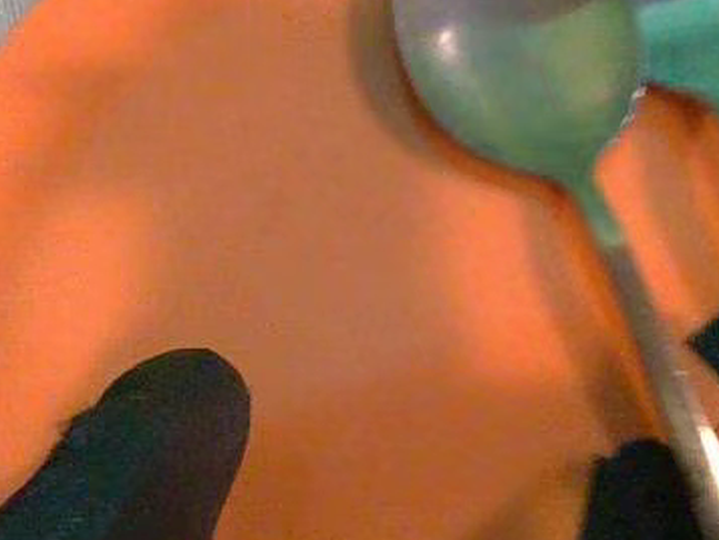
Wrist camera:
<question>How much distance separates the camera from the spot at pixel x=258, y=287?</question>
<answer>12.8 centimeters</answer>
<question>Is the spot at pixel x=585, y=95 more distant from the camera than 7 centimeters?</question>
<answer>yes</answer>
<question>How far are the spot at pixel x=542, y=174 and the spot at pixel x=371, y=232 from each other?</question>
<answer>2.9 centimeters</answer>
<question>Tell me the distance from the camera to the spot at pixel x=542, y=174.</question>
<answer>13.1 centimeters</answer>
